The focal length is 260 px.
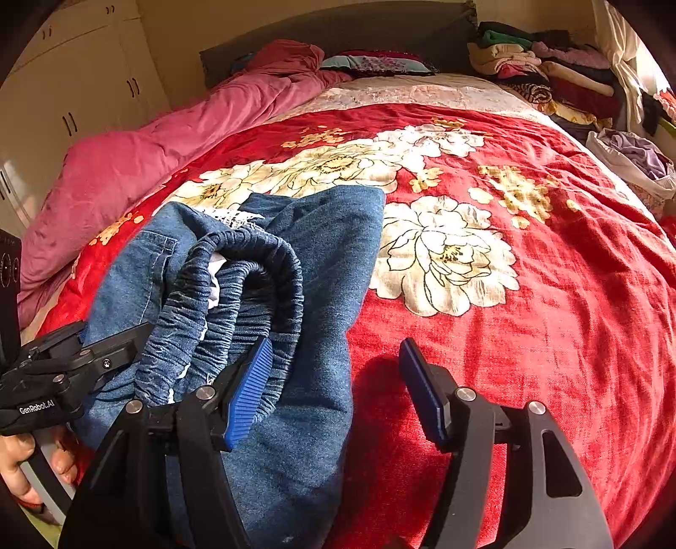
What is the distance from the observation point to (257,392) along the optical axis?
90 mm

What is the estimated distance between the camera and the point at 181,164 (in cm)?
46.4

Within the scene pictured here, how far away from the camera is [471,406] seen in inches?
2.51

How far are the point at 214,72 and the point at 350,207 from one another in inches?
93.10

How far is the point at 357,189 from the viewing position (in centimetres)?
16.4

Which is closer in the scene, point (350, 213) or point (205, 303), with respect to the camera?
point (205, 303)

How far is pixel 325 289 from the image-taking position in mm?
124

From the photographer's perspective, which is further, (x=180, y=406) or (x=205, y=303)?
(x=205, y=303)

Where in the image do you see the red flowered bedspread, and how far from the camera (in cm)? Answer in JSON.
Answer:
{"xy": [549, 338], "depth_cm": 10.4}

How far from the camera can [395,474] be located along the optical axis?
8.3 cm

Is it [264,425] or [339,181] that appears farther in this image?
[339,181]

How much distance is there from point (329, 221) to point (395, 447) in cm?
12.5

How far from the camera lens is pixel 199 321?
102 mm

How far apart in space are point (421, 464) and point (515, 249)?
0.485ft

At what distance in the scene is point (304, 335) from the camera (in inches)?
4.46

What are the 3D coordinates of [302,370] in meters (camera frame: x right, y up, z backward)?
(-0.014, -0.039, -0.105)

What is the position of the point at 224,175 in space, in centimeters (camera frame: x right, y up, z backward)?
(-15.2, 14.1, -31.1)

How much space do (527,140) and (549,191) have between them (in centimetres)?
18.9
